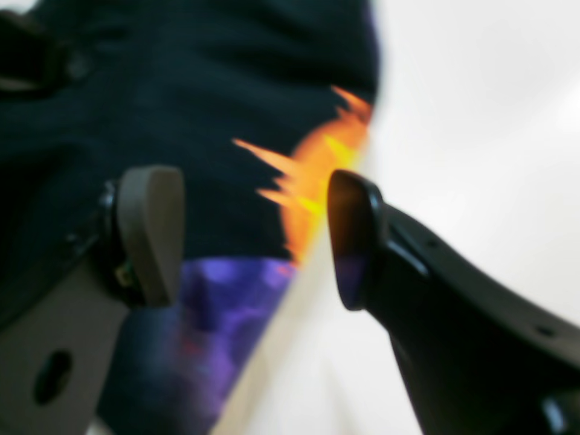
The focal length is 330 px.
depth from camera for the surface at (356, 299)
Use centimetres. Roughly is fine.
9 cm
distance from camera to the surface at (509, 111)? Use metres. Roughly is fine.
0.25 m
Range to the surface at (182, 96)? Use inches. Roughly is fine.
7 in
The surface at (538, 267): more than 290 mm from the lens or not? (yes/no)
no
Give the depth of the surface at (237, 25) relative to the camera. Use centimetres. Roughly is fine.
19 cm
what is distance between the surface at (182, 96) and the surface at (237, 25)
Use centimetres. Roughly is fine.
5 cm
